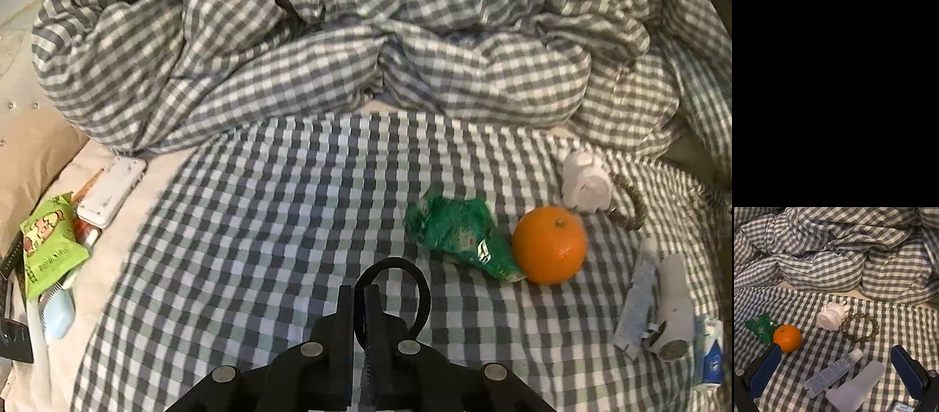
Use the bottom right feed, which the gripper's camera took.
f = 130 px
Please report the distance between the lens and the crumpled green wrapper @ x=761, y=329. Approx. 25 centimeters
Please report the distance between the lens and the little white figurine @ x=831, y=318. Approx. 25 centimeters
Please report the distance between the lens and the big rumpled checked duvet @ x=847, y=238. Approx. 25 centimeters
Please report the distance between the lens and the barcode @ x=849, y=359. Approx. 21 centimeters
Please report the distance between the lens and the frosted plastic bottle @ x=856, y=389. Approx. 16 centimeters
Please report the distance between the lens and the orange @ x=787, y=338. Approx. 22 centimeters
